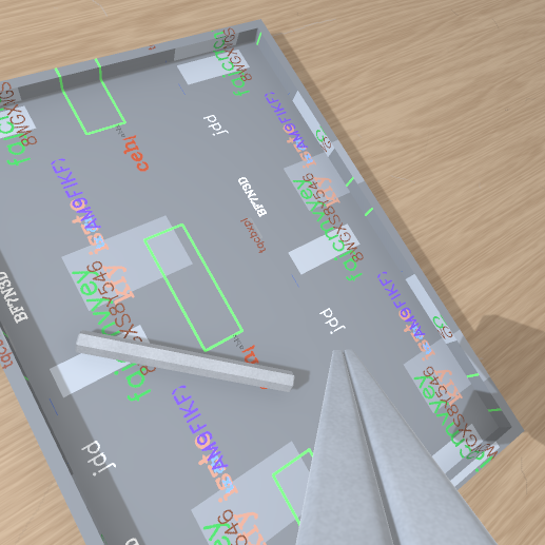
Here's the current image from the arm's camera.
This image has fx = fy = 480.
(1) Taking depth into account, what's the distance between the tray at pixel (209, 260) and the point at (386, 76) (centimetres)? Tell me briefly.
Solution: Roughly 16.0 centimeters in a straight line.
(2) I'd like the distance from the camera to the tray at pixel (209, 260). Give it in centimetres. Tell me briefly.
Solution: Looks like 20.8 centimeters.
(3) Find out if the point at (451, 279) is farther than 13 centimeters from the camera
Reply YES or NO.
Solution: YES
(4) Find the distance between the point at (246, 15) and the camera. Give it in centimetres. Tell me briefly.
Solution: The point at (246, 15) sits about 26.4 centimeters away.
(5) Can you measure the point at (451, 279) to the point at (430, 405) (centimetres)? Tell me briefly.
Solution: Approximately 6.7 centimeters.
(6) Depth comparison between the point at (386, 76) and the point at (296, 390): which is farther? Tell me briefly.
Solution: The point at (386, 76) is farther.
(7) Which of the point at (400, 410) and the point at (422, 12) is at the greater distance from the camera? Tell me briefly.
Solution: The point at (422, 12) is the farther one.
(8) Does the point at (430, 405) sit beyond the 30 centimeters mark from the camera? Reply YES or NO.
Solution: NO
